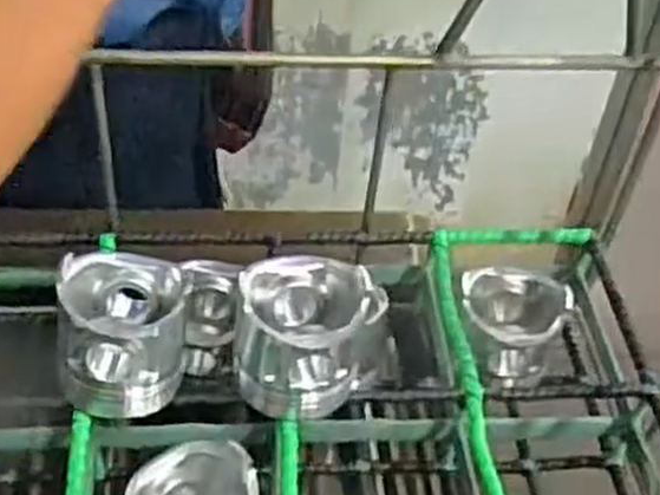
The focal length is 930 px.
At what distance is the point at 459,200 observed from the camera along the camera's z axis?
1484 millimetres

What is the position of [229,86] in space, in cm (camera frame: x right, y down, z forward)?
(-8.6, -13.7, 79.4)

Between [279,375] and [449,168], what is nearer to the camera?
[279,375]

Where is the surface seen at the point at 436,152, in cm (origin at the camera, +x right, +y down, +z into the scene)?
(16.2, -14.4, 142.6)

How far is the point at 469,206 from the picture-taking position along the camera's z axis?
4.892 feet

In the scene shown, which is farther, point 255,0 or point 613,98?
point 613,98

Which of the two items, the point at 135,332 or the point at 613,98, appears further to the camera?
the point at 613,98

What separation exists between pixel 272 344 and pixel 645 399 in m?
0.273

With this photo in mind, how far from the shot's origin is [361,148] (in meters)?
1.382

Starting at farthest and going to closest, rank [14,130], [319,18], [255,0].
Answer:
[319,18]
[255,0]
[14,130]

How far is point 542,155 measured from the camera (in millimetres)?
1456

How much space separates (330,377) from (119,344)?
13.4 cm

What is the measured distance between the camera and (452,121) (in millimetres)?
1388

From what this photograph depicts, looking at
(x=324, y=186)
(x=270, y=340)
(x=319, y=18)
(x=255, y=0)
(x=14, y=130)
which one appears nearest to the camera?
(x=14, y=130)

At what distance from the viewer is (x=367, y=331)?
72.3 centimetres

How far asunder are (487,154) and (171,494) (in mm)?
954

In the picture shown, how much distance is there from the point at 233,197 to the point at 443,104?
0.338 m

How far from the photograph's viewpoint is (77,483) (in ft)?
1.863

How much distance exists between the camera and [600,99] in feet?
4.683

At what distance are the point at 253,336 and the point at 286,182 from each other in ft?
2.735

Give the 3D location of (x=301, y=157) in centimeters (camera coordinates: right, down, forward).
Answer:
(-4.2, -13.4, 138.6)

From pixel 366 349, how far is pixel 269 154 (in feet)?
2.280

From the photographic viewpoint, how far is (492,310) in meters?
0.756
